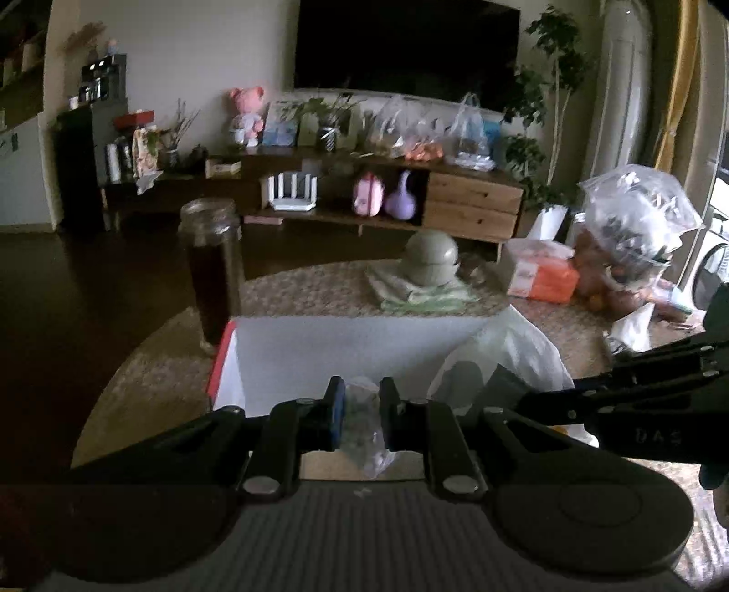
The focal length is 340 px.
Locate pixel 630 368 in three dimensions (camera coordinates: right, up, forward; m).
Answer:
(0.163, -0.040, 0.157)

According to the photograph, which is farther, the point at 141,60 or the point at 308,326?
the point at 141,60

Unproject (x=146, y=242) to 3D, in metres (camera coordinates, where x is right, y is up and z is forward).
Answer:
(-1.290, 0.364, 1.726)

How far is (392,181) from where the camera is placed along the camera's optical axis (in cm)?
168.4

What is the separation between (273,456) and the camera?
0.07m

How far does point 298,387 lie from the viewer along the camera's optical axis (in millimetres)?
317

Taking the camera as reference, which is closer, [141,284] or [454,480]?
[454,480]

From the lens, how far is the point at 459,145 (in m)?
1.60

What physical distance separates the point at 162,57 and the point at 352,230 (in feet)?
5.74

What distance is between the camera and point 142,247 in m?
1.68

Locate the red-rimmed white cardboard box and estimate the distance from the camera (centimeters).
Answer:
[346, 345], 29.6 centimeters

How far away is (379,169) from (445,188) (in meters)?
0.36

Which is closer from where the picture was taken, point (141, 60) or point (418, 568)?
point (418, 568)

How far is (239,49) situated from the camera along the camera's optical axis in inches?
58.37

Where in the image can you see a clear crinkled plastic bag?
(367, 436)

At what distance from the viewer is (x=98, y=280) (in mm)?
1398

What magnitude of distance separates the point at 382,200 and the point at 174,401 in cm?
157.8

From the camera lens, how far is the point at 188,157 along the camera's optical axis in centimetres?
176.0

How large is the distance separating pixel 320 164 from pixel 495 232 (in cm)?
102.7
